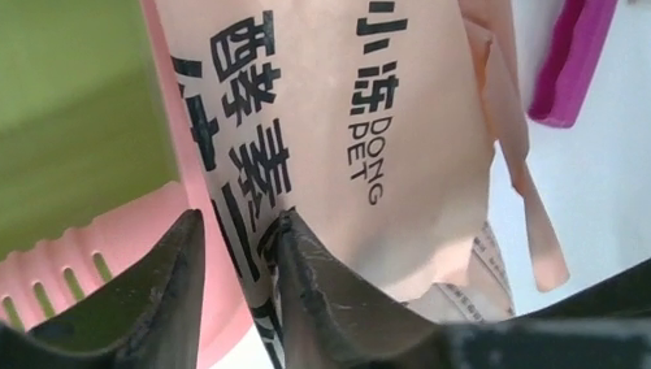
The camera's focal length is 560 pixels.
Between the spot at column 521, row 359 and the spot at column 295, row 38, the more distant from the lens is the spot at column 295, row 38.
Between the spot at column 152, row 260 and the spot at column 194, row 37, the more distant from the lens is the spot at column 194, row 37.
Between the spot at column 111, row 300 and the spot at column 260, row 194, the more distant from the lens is the spot at column 260, row 194.
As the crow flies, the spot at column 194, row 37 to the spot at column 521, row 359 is 11 centimeters.
